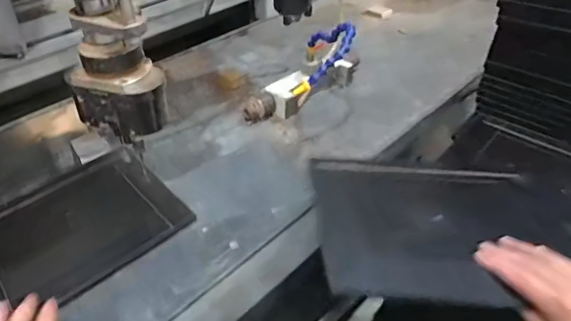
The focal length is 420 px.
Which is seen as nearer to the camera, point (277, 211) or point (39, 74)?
point (277, 211)

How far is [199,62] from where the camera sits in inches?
37.20

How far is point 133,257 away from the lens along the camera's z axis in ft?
1.822

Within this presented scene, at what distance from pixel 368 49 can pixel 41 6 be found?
664 mm

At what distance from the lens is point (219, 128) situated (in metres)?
0.767

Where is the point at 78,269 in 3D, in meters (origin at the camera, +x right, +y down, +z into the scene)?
(-0.279, 0.146, 0.536)

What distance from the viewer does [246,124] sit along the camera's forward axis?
771mm

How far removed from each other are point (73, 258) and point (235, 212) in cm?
23.3

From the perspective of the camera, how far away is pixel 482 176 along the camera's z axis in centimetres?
61.6

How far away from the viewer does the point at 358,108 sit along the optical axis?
2.713ft

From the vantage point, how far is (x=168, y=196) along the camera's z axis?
61.0cm

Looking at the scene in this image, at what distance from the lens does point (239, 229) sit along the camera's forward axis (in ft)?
1.935

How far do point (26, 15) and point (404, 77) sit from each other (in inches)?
29.48

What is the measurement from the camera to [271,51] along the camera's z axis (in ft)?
3.261

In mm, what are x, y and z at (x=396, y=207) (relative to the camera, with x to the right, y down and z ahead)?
(127, 53, 530)

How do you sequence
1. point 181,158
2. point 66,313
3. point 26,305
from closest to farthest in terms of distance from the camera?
point 26,305 < point 66,313 < point 181,158

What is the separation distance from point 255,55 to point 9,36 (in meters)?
0.533

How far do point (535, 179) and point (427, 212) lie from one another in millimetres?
290

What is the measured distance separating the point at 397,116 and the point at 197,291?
484 mm

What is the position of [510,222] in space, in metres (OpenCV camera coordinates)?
(0.268, 0.073, 0.573)

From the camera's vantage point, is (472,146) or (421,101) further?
(421,101)

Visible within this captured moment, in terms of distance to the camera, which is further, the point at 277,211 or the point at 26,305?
the point at 277,211

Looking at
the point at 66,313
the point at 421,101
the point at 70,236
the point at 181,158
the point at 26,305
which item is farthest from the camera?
the point at 421,101
